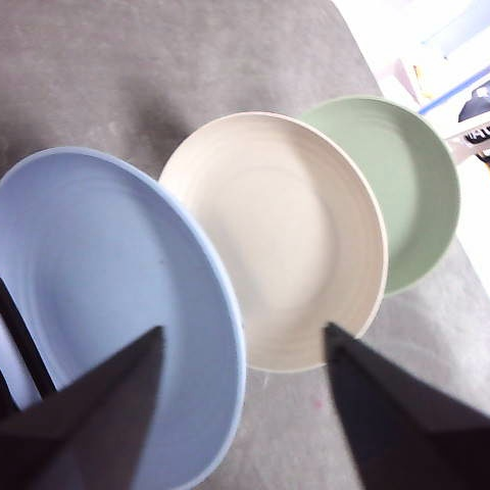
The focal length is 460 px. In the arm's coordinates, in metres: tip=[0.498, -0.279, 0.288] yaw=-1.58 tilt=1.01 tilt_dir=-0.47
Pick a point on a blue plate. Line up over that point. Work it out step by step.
Blue plate: at (105, 296)
Going straight down, the gripper lands at: (19, 445)
Gap right in the picture ≈ 0.009 m
Gap up in the picture ≈ 0.075 m
Picture right, in the arm's axes = (cos(yaw), sin(yaw)) = (cos(-1.58), sin(-1.58)) = (-0.009, -1.000)
Picture up, in the arm's axes = (-sin(yaw), cos(yaw)) = (1.000, -0.009)
Move = gap right * picture right + gap up * picture up = 0.009 * (-0.009, -1.000) + 0.075 * (1.000, -0.009) = (0.075, -0.010) m
New position = tip + move = (0.498, -0.279) + (0.075, -0.010) = (0.573, -0.289) m
Length of the move = sqrt(0.075^2 + (-0.010)^2) = 0.076 m
Lined up before moving (within 0.02 m)? 0.076 >= 0.02, so no
